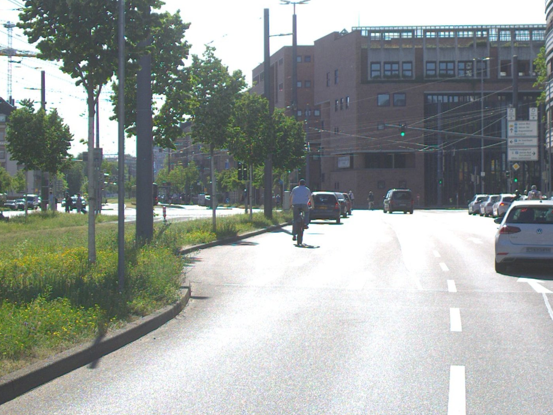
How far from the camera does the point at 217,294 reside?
18935 mm

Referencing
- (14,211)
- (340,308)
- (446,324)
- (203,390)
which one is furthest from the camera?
(14,211)

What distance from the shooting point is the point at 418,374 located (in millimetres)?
10875

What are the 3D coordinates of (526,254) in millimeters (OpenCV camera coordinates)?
(4718, 888, 25335)

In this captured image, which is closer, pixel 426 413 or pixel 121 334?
pixel 426 413

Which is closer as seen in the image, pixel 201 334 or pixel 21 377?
pixel 21 377

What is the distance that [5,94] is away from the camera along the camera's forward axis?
2533 inches

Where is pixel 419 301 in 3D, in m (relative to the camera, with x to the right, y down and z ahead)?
(1.96, 1.28, 18.41)

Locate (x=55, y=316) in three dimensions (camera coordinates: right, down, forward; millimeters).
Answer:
(-2032, 992, 12447)

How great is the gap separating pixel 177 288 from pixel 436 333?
3.39 metres

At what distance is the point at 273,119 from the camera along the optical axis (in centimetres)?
5726

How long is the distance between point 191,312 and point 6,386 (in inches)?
277

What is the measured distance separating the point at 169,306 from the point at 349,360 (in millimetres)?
3899

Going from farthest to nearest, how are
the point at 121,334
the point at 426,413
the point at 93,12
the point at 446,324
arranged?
the point at 93,12 > the point at 446,324 > the point at 121,334 > the point at 426,413

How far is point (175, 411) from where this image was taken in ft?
29.5

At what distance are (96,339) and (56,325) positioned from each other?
1.19ft

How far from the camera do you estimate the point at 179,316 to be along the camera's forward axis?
15.0 m

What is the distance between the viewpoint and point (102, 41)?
71.8ft

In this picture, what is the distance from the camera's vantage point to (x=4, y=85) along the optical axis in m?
64.7

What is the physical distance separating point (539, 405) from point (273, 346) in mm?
3668

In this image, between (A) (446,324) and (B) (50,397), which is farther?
(A) (446,324)

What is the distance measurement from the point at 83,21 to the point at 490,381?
12.7 metres

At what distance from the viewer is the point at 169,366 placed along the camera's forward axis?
11252mm
